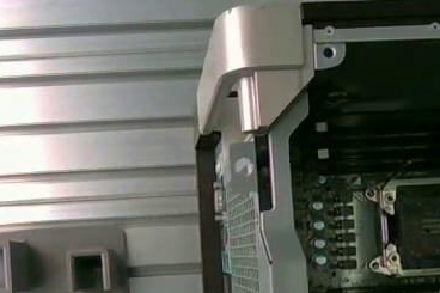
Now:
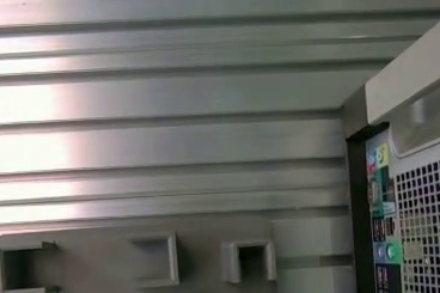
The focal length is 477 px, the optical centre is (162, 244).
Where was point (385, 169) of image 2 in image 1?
[222, 178]
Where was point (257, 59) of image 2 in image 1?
[114, 67]
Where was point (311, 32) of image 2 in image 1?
[169, 41]
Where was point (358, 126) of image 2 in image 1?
[197, 135]
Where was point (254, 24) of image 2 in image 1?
[111, 33]
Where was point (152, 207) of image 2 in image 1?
[7, 216]
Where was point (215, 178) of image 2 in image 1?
[70, 187]
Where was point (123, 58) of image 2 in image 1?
out of view
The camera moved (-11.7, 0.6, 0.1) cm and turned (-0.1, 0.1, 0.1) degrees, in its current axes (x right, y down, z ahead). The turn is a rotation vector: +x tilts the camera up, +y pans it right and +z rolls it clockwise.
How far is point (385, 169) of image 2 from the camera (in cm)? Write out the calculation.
In image 1: (222, 178)
Lens distortion: small
With the camera's turn undone = (222, 178) rotated by (0.1, -0.1, -0.1) degrees = (221, 177)
Disparity in x = 221 − 385 = -164 px
Pixels from centre = 221 − 162 = 59 px
Depth = (focal length × move right − pixels from centre × move ahead) ÷ disparity = (477 × (-11.7) − 59 × 0.1) ÷ (-164) = (-5580.9 − 5.9) ÷ (-164) = -5586.8 ÷ (-164) = 34.1 cm
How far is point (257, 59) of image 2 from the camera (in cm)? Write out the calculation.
In image 1: (114, 67)
Lens distortion: small
With the camera's turn undone = (114, 67) rotated by (0.1, -0.1, -0.1) degrees = (113, 66)
Disparity in x = 113 − 257 = -144 px
Pixels from centre = 113 − 162 = -49 px
Depth = (focal length × move right − pixels from centre × move ahead) ÷ disparity = (477 × (-11.7) − (-49) × 0.1) ÷ (-144) = (-5580.9 − (-4.9)) ÷ (-144) = -5576 ÷ (-144) = 38.7 cm
